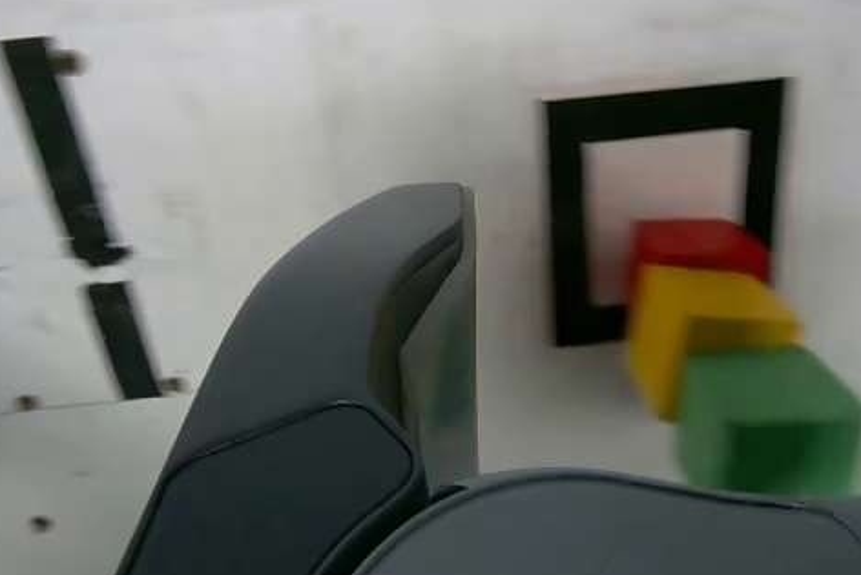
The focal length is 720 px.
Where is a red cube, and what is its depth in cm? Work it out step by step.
Location: (692, 243)
Edges: (630, 263), (768, 251)
Apparent size = √((768 − 630)² + (263 − 251)²) = 139 px
Actual size ≈ 5.2 cm
Depth = focal length × actual size ÷ apparent size = 720 × 5.2 ÷ 139 = 26.9 cm
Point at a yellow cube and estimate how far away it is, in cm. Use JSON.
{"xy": [683, 309], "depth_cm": 22.9}
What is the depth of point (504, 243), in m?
0.29
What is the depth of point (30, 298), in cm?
28.7
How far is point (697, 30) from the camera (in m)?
0.26
